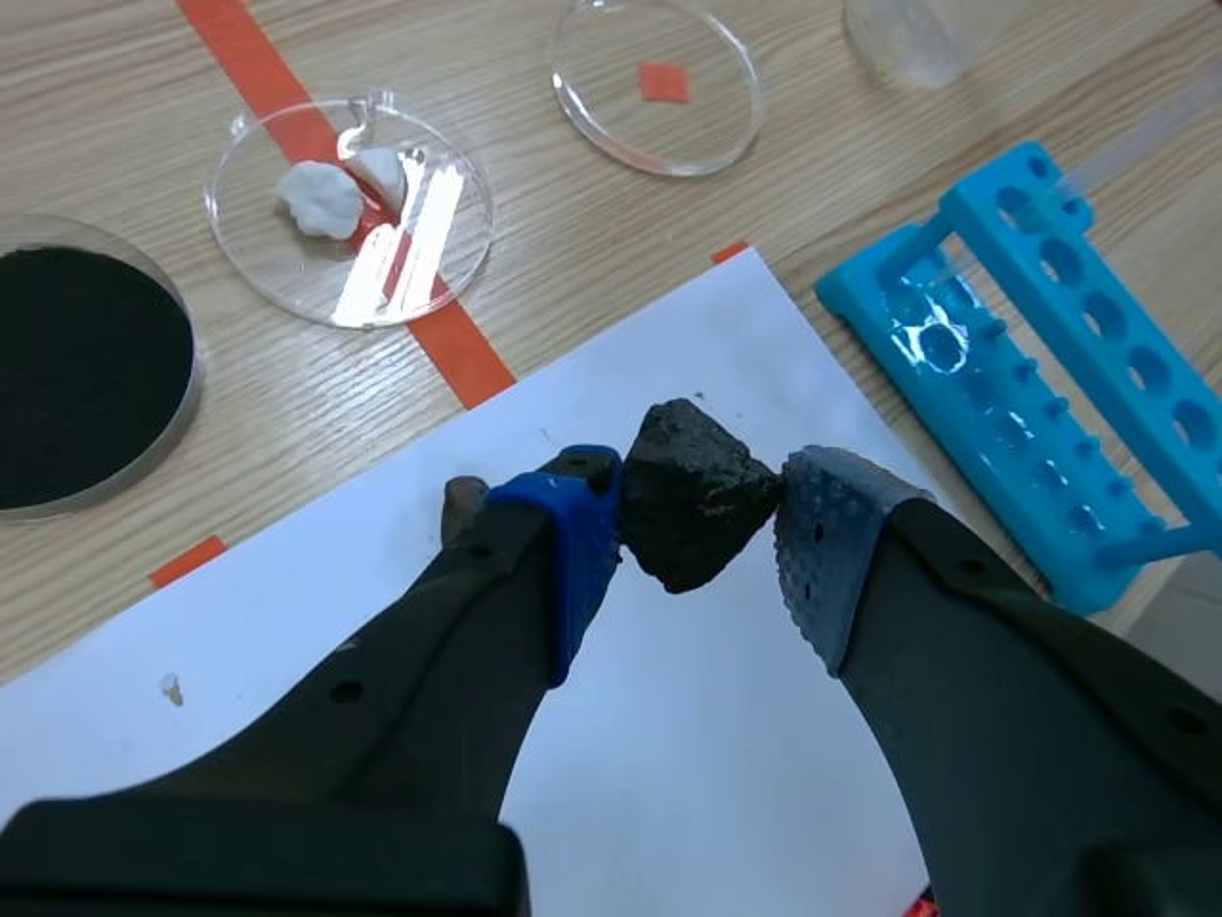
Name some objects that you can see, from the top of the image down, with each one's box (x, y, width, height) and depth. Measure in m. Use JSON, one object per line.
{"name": "clear petri dish", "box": [552, 0, 212, 178], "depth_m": 0.312}
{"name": "clear plastic tube", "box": [918, 57, 304, 231], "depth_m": 0.220}
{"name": "clear petri dish", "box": [204, 90, 291, 239], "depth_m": 0.256}
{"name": "blue test tube rack", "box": [815, 141, 407, 474], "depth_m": 0.292}
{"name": "white cotton ball", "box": [346, 147, 61, 67], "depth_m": 0.252}
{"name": "white cotton ball", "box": [277, 160, 86, 81], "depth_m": 0.240}
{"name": "petri dish with black powder", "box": [0, 216, 202, 306], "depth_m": 0.211}
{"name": "white paper sheet", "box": [0, 252, 934, 665], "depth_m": 0.231}

